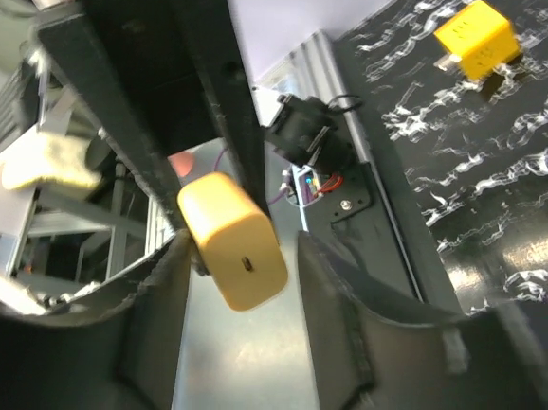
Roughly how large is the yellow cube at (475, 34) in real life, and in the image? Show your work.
Physical size ≈ 7.8 cm
Edge pixels: (459, 12), (498, 64)
Size in pixels = √((498 - 459)² + (64 - 12)²) = 65 px
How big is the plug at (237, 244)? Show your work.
Physical size ≈ 5.7 cm
Edge pixels: (207, 175), (263, 302)
Size in pixels = √((263 - 207)² + (302 - 175)²) = 139 px
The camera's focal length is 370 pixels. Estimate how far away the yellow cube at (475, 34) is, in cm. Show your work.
Distance from the camera = focal length · physical size / size in pixels = 370 · 7.8 / 65 = 44.4 cm
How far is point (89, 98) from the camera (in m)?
0.14
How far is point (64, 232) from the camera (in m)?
2.31
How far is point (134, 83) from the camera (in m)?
0.15
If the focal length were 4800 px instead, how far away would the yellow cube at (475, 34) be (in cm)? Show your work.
Distance from the camera = focal length · physical size / size in pixels = 4800 · 7.8 / 65 = 576.0 cm
